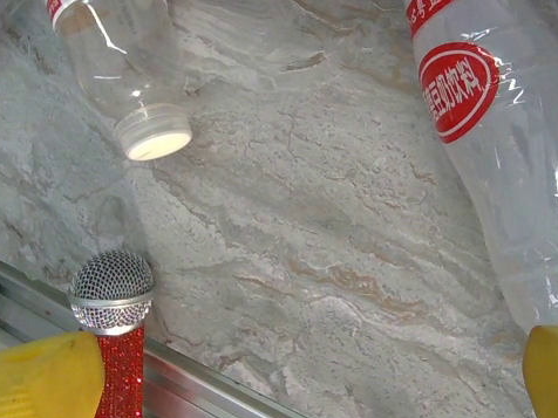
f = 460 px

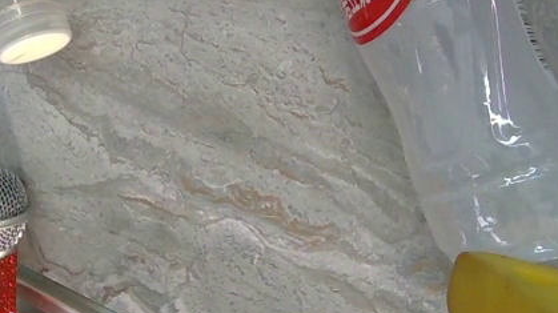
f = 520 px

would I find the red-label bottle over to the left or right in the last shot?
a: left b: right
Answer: b
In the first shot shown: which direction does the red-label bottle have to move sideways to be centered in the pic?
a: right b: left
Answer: b
